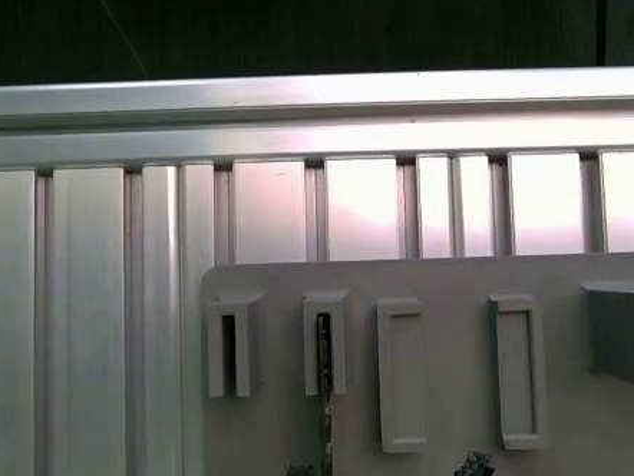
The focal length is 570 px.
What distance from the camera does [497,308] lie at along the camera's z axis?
0.225 meters

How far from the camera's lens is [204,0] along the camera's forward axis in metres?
1.023

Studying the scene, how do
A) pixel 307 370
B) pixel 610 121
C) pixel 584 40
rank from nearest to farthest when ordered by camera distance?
pixel 307 370 → pixel 610 121 → pixel 584 40

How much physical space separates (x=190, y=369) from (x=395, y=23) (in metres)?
0.902

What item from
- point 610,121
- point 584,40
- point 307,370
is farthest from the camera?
point 584,40

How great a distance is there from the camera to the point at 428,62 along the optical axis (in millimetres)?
998

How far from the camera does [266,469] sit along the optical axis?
9.20 inches

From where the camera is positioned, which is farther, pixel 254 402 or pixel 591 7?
pixel 591 7

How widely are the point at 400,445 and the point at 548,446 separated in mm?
63

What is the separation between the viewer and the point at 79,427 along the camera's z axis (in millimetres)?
243

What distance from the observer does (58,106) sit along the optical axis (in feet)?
0.813

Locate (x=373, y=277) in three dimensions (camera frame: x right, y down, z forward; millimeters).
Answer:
(24, 16, 234)

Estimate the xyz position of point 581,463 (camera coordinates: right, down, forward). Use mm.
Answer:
(109, 93, 230)

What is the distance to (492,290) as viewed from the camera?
23.3 centimetres

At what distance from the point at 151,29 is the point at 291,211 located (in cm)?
90.3

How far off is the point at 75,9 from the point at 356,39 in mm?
510

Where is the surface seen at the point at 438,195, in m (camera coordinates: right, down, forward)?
(0.052, -0.018, 0.244)

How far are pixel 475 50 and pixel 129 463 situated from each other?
3.081ft

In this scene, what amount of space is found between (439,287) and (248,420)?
96 millimetres

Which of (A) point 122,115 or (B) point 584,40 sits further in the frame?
(B) point 584,40

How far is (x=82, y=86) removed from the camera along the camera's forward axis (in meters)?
0.249

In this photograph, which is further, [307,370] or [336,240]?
[336,240]

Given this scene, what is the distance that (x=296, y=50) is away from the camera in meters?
1.008
